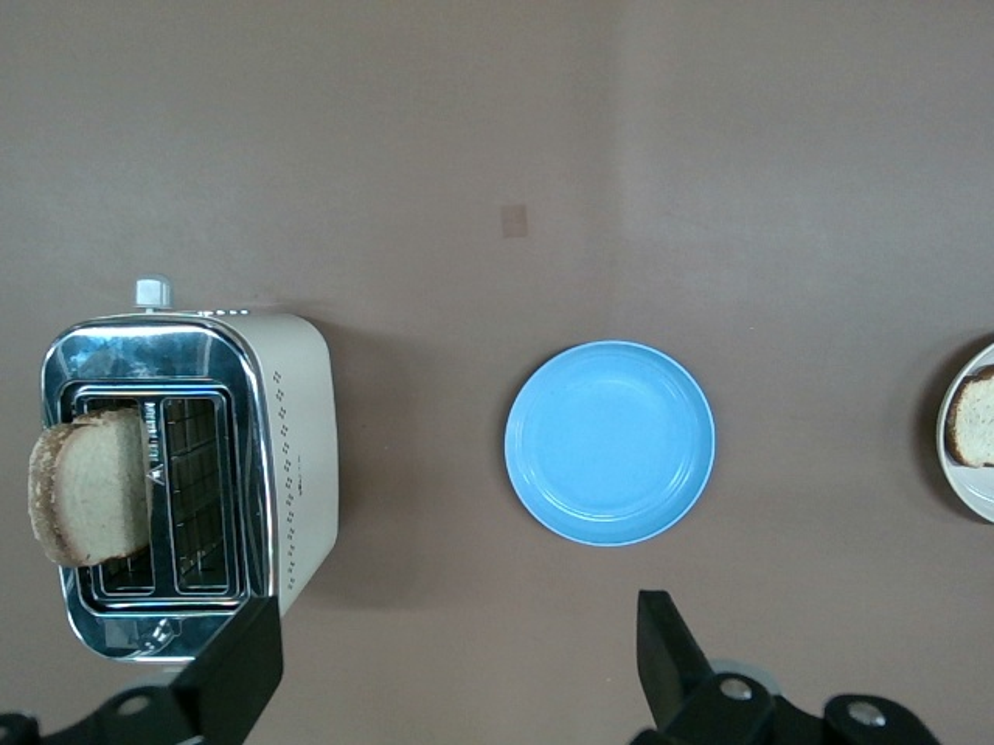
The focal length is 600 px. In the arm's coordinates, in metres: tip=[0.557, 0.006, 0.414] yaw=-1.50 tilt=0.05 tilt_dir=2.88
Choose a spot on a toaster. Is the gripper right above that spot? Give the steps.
Toaster: at (229, 388)
Spot straight below the gripper: (498, 385)
Offset right in the image ~ -0.174 m
Offset up in the image ~ 0.027 m
Image right, in the arm's axes = (cos(yaw), sin(yaw)) = (cos(-1.50), sin(-1.50)) = (0.071, -0.997)
Image up, in the arm's axes = (-sin(yaw), cos(yaw)) = (0.997, 0.071)
Move = offset right * image right + offset up * image up = -0.174 * (0.071, -0.997) + 0.027 * (0.997, 0.071) = (0.015, 0.175) m
New position = tip + move = (0.557, 0.006) + (0.015, 0.175) = (0.572, 0.181) m
Distance to move = sqrt(0.015**2 + 0.175**2) = 0.176 m
Lined up (within 0.02 m)? 0.176 >= 0.02, so no
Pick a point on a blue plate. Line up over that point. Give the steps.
Blue plate: at (609, 438)
Spot straight below the gripper: (498, 385)
Offset right in the image ~ 0.106 m
Offset up in the image ~ -0.054 m
Image right, in the arm's axes = (cos(yaw), sin(yaw)) = (cos(-1.50), sin(-1.50)) = (0.071, -0.997)
Image up, in the arm's axes = (-sin(yaw), cos(yaw)) = (0.997, 0.071)
Move = offset right * image right + offset up * image up = 0.106 * (0.071, -0.997) + (-0.054) * (0.997, 0.071) = (-0.046, -0.110) m
New position = tip + move = (0.557, 0.006) + (-0.046, -0.110) = (0.511, -0.104) m
Distance to move = sqrt((-0.046)**2 + (-0.110)**2) = 0.119 m
Already lined up (within 0.02 m)? 0.119 >= 0.02, so no
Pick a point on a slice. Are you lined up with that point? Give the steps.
Slice: at (87, 495)
Spot straight below the gripper: (498, 385)
Offset right in the image ~ -0.260 m
Offset up in the image ~ -0.036 m
Image right, in the arm's axes = (cos(yaw), sin(yaw)) = (cos(-1.50), sin(-1.50)) = (0.071, -0.997)
Image up, in the arm's axes = (-sin(yaw), cos(yaw)) = (0.997, 0.071)
Move = offset right * image right + offset up * image up = -0.260 * (0.071, -0.997) + (-0.036) * (0.997, 0.071) = (-0.054, 0.257) m
New position = tip + move = (0.557, 0.006) + (-0.054, 0.257) = (0.503, 0.263) m
Distance to move = sqrt((-0.054)**2 + 0.257**2) = 0.263 m
Lined up (within 0.02 m)? 0.263 >= 0.02, so no
